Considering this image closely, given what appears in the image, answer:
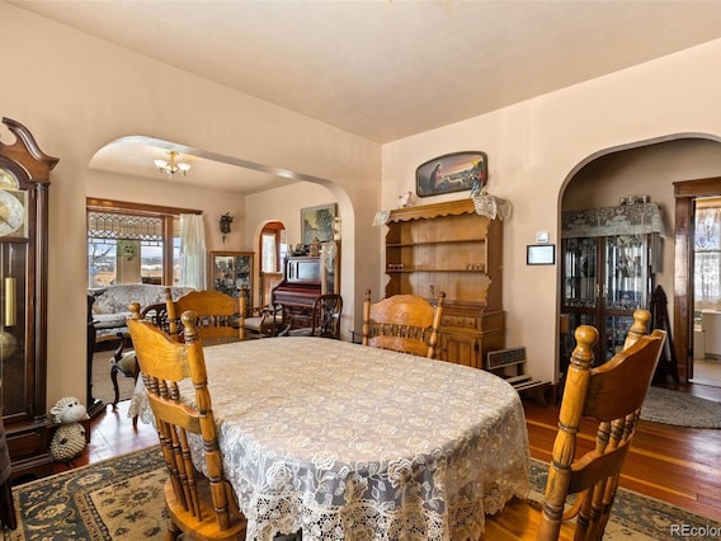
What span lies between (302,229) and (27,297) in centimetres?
453

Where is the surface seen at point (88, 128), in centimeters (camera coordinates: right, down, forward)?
(-188, -98, 252)

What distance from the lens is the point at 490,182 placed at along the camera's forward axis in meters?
3.91

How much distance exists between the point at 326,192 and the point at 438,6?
3950 mm

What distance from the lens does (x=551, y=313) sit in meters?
3.52

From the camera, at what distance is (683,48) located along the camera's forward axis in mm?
2830

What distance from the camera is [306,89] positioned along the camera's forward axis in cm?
333

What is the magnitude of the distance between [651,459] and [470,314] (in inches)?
62.4

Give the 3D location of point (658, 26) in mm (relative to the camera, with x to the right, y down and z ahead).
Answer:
(1931, -1591, 2525)

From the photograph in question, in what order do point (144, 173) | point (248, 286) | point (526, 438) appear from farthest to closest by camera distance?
point (248, 286) → point (144, 173) → point (526, 438)

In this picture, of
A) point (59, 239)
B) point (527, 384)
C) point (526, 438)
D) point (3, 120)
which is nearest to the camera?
point (526, 438)

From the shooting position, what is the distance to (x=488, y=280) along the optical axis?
3804mm

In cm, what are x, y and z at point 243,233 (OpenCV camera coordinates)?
(-244, -77, 767)

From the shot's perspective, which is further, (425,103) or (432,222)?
(432,222)

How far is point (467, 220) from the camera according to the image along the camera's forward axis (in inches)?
157

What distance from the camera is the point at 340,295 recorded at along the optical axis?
4.58 meters

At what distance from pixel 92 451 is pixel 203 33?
290cm

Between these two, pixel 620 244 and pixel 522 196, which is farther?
pixel 620 244

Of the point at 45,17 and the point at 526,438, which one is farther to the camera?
the point at 45,17

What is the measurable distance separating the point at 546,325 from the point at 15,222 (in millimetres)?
4063

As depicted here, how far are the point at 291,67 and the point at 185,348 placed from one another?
2.74 meters

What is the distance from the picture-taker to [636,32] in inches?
102

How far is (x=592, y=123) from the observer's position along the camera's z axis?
3279 mm
